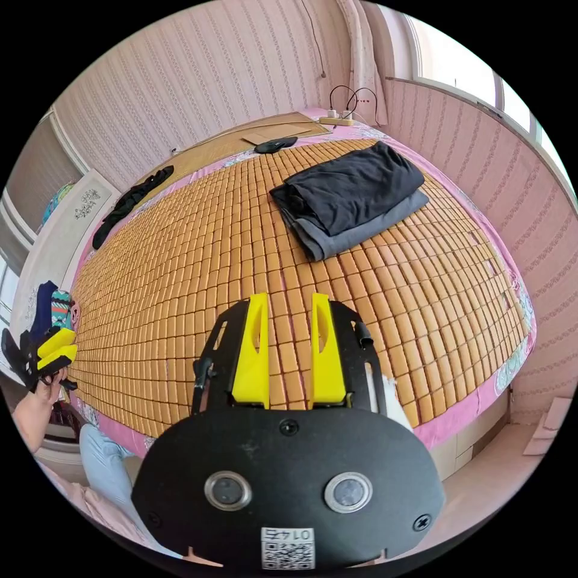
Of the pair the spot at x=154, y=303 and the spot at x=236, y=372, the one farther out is the spot at x=154, y=303.
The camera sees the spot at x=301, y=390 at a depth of 187 mm.
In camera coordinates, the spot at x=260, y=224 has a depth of 317 mm.
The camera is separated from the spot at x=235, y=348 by 75 mm.
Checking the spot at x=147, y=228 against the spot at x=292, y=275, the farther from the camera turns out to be the spot at x=147, y=228.
